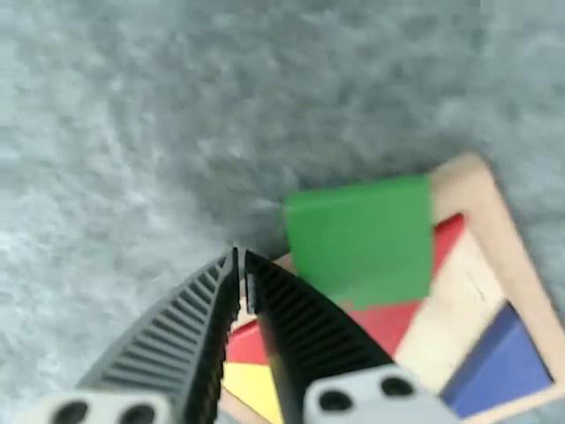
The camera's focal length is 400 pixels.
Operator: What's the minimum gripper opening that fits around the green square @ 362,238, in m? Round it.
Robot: About 0.04 metres.
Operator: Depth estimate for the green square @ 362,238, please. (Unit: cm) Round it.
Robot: About 11 centimetres.
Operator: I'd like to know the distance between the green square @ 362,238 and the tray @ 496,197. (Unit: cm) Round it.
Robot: About 4 centimetres.
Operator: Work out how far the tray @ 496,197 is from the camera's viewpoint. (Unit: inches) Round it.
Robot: About 4 inches.
